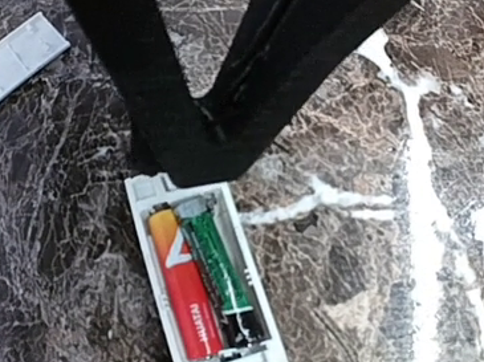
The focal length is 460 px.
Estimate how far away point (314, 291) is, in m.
0.14
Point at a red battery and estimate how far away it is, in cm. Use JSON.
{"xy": [184, 285], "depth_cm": 11.8}
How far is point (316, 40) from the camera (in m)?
0.07
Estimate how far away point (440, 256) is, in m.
0.14
